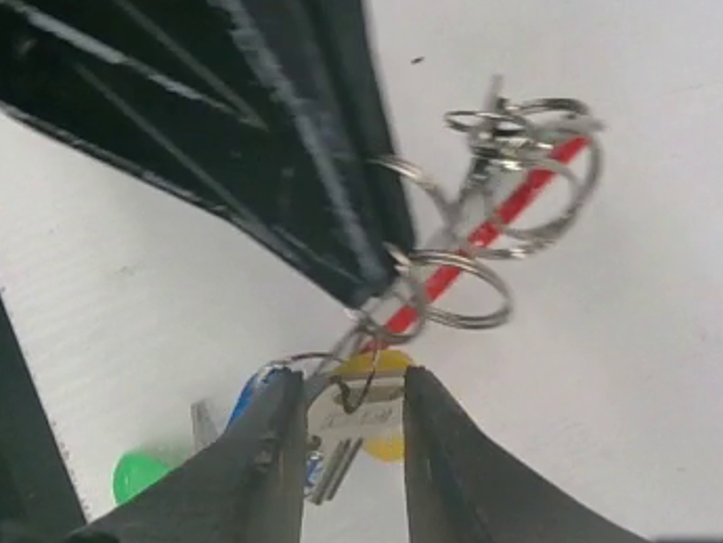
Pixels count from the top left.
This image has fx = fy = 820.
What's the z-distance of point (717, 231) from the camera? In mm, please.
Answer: Approximately 306 millimeters.
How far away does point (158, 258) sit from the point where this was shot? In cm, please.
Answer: About 29.6 centimeters from the camera.
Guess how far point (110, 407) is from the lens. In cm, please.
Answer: That's 28.2 centimeters.
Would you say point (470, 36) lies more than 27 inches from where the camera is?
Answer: No
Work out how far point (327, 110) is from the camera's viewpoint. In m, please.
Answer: It's about 0.127 meters away.
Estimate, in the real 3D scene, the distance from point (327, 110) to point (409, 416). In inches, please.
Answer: Around 2.1 inches.
